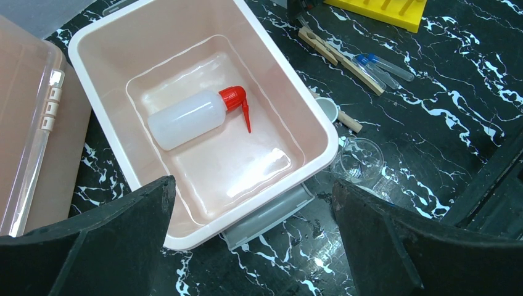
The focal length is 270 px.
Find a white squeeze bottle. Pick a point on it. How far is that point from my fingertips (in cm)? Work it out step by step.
Where the fingertips would meet: at (252, 182), depth ≈ 14.9 cm
White squeeze bottle: at (195, 115), depth ≈ 38.7 cm
Ahead = object depth − fingertip depth = 38.7 − 14.9 = 23.8 cm
Right of the fingertips ≈ -8.7 cm
Down from the fingertips ≈ -6.8 cm
Distance = √(ahead² + right² + down²) = √(23.8² + (-8.7)² + (-6.8)²) = 26.2 cm
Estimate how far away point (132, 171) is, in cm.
27.1
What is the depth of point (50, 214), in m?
0.355
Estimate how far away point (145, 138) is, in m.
0.376
